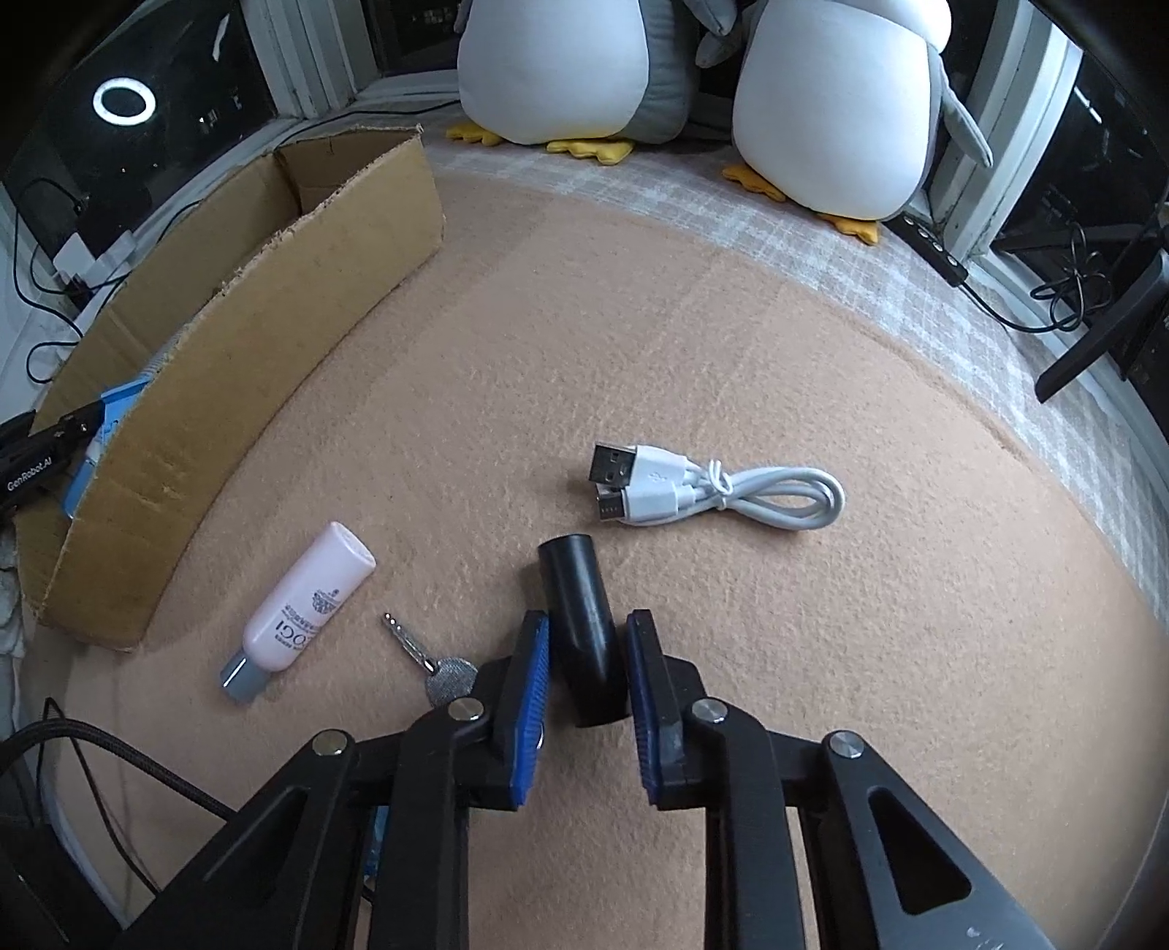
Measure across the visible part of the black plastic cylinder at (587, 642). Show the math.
Real span ≈ 5.0 cm
Edges: (571, 534), (600, 725)
Span in the image = √((600 - 571)² + (725 - 534)²) = 193 px
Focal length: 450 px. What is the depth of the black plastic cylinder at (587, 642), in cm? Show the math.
Depth = focal length × real span / span in the image = 450 × 5.0 / 193 = 11.7 cm
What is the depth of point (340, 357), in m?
0.17
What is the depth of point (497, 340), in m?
0.17
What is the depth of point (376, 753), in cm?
6.4
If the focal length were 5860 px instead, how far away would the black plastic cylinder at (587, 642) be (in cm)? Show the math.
Depth = focal length × real span / span in the image = 5860 × 5.0 / 193 = 151.8 cm
